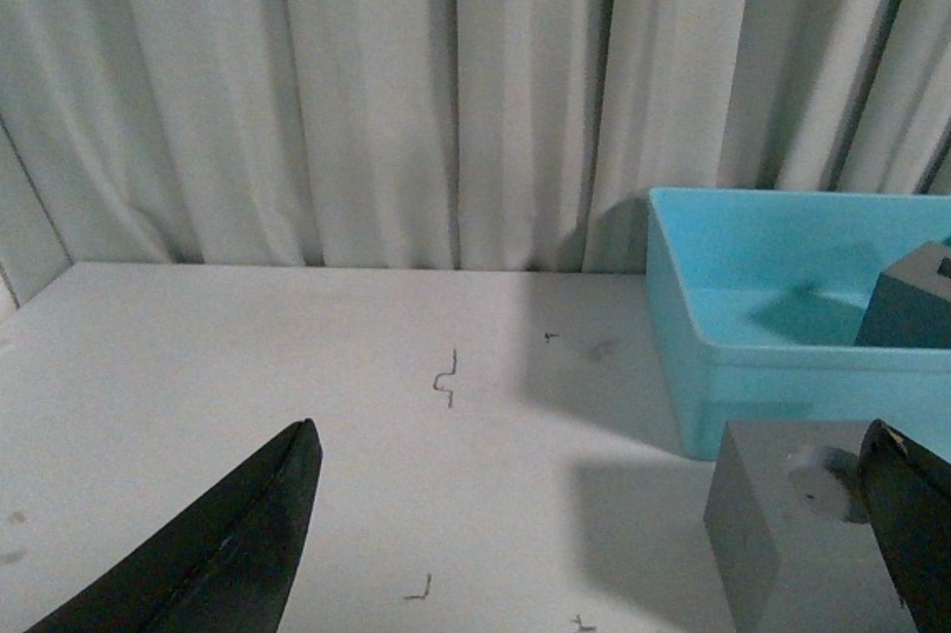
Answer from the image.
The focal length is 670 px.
Should the end effector go left or right so it's aligned with the recessed cube at (803, 570)?
=> right
What is the forward (approach-axis) distance from the jaw tips to the recessed cube at (803, 570)? [inches]
=> about 4 in
Vertically, in the gripper's view, how far is the recessed cube at (803, 570) from the jaws' center line? [inches]
=> down 7 in
